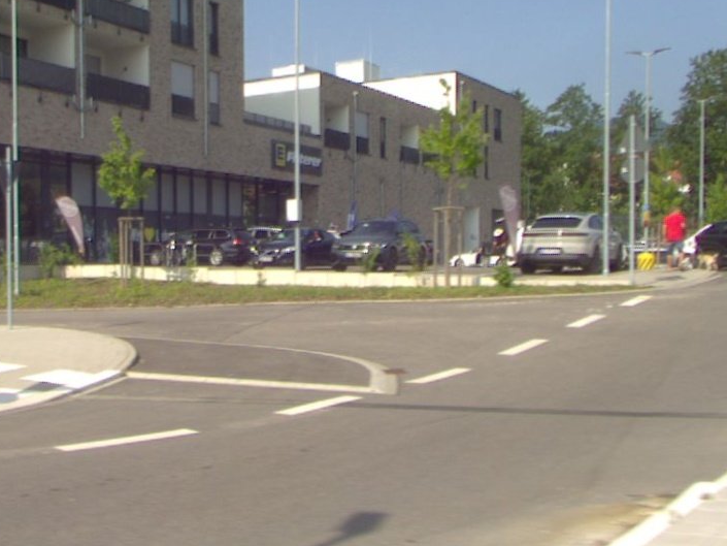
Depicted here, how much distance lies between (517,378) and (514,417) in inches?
119

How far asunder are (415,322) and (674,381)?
23.7ft

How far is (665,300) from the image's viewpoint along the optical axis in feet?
71.8

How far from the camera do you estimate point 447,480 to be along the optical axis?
776cm

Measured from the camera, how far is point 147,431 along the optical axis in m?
9.80

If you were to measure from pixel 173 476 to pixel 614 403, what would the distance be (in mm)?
6006

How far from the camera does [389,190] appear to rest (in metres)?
64.7

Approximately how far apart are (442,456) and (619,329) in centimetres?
1018

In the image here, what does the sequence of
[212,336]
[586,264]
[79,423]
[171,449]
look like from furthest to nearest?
[586,264] > [212,336] > [79,423] > [171,449]

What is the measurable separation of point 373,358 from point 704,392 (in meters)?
5.21

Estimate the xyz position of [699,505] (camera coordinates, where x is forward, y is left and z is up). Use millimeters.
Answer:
(6418, -1976, -1338)

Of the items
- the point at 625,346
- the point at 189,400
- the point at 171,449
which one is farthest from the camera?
the point at 625,346

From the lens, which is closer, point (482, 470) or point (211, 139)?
point (482, 470)

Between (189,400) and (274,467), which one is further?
(189,400)

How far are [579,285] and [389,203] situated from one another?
131ft

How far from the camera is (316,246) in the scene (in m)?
33.1

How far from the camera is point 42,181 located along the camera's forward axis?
129ft

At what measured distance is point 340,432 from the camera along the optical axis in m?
9.86

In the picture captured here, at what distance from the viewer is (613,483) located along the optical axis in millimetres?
7829

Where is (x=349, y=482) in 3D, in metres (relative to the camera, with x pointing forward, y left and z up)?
(7.63, 0.12, -1.51)

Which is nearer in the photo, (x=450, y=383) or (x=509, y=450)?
(x=509, y=450)

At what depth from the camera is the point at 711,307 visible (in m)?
20.8

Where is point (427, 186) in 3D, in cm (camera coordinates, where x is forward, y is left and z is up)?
(7043, -413, 558)
